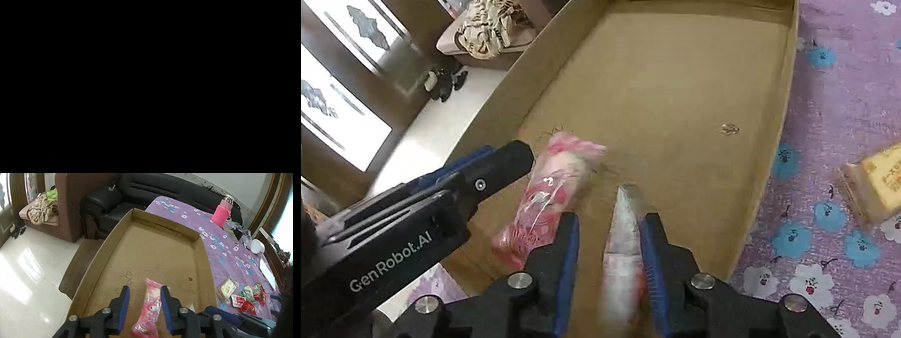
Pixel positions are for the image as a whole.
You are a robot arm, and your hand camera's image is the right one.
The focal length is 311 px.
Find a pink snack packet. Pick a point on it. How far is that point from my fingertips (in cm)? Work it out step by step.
Where the fingertips would meet: pixel (609, 226), depth ≈ 12.9 cm
Pink snack packet: pixel (543, 199), depth ≈ 17.3 cm
Ahead = object depth − fingertip depth = 17.3 − 12.9 = 4.4 cm
Right of the fingertips ≈ -3.7 cm
Down from the fingertips ≈ -0.3 cm
Total distance = √(ahead² + right² + down²) = √(4.4² + (-3.7)² + (-0.3)²) = 5.8 cm
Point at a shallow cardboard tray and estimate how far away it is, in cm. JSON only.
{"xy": [787, 74], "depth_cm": 15.3}
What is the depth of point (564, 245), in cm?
9.9
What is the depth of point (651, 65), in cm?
23.7
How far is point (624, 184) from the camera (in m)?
0.188
